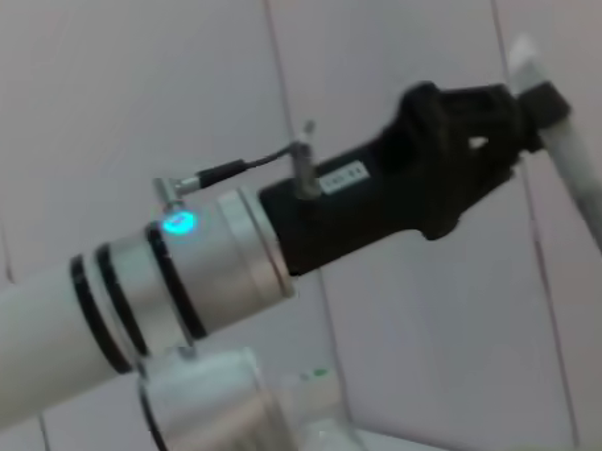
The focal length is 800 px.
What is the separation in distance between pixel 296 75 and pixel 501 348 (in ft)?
1.424

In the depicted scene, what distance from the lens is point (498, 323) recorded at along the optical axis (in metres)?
0.730

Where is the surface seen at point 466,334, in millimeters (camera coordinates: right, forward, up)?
(161, 774, -106)

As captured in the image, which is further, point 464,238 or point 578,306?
point 464,238

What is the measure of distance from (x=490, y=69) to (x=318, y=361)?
476 mm

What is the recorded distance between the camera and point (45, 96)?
0.882 meters

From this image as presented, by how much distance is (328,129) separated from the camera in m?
0.941

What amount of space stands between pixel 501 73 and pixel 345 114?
260 mm

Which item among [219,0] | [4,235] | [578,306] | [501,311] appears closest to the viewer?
[578,306]

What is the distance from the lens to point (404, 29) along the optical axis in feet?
2.550

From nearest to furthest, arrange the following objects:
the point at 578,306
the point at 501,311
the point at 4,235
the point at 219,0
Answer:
the point at 578,306, the point at 501,311, the point at 4,235, the point at 219,0

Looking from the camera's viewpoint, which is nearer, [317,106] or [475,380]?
[475,380]

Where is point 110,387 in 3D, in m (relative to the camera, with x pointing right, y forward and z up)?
(-0.213, 0.895, -0.181)

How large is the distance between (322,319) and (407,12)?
41.9cm

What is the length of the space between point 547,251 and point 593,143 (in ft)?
0.343

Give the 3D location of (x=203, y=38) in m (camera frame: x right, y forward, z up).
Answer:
(-0.117, 0.976, 0.226)

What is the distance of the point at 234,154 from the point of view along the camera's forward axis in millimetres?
982

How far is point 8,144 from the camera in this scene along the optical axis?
86.0cm

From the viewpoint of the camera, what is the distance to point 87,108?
2.960 ft

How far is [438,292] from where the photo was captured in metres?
0.802

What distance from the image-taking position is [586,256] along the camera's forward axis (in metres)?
0.620

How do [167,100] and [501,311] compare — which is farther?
[167,100]

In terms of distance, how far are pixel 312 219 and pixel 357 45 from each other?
1.755ft
